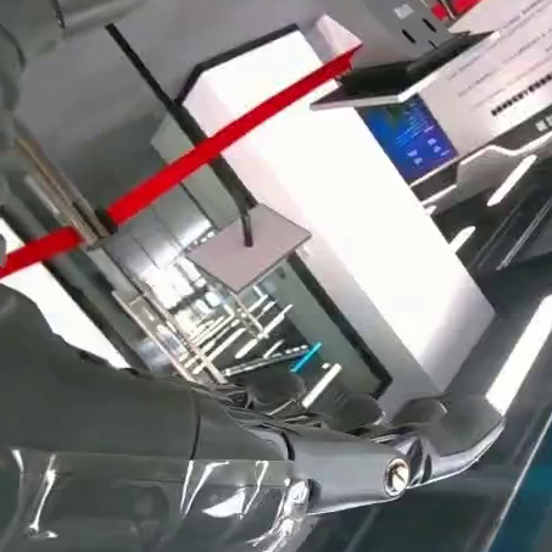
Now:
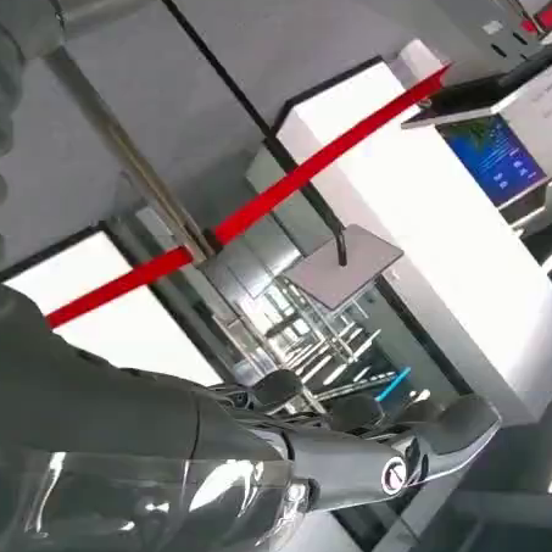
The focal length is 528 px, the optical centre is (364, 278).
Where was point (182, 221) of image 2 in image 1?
[70, 199]
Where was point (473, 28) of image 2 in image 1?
[384, 11]
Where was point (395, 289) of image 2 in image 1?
[307, 265]
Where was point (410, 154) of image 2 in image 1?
[322, 130]
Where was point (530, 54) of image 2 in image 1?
[439, 42]
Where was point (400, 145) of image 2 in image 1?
[312, 122]
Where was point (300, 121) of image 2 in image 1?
[209, 89]
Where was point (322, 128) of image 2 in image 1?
[232, 99]
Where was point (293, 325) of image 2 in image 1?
[204, 297]
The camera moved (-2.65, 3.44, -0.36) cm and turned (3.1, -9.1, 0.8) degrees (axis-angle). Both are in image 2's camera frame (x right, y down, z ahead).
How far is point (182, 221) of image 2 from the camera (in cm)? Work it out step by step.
Match in image 1: (70, 199)
Lens distortion: small
Without the rotation = (70, 199) rotated by (-3.1, 9.1, -0.8) degrees = (172, 236)
Shift in y = 236 - 221 = 15 px
Pixels from centre = 236 - 278 = -42 px
Depth = (focal length * move down - pixels from centre * move ahead) / shift = (528 * 3.44 - (-42) * (-0.36)) / 15 = (1816.32 - 15.12) / 15 = 1801.2 / 15 = 120.1 cm
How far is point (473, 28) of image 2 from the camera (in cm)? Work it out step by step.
Match in image 1: (384, 11)
Lens distortion: small
Without the rotation = (384, 11) rotated by (-3.1, 9.1, -0.8) degrees = (464, 41)
Shift in y = 41 - 28 = 13 px
Pixels from centre = 41 - 278 = -237 px
Depth = (focal length * move down - pixels from centre * move ahead) / shift = (528 * 3.44 - (-237) * (-0.36)) / 13 = (1816.32 - 85.32) / 13 = 1731 / 13 = 133.2 cm
